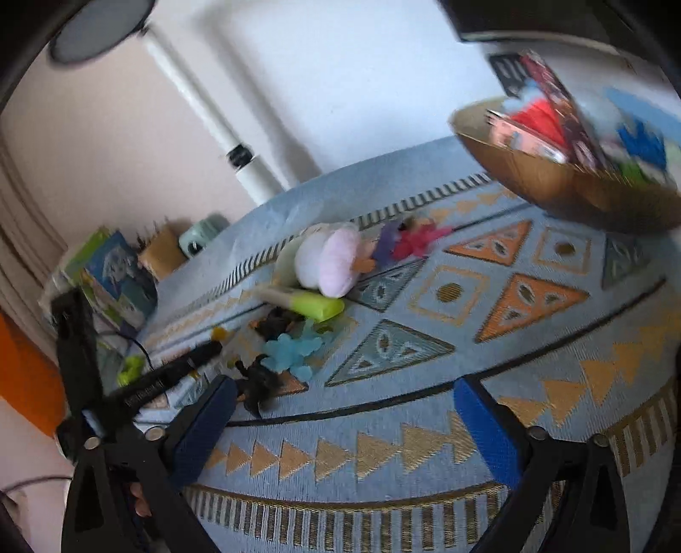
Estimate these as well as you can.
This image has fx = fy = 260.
* **measured depth of point (151, 148):** 33.4 centimeters
* **estimated depth of the brown bowl near (553, 183):** 10.0 centimeters
* **true distance the brown bowl near (553, 183) to point (474, 329):** 10.2 centimeters
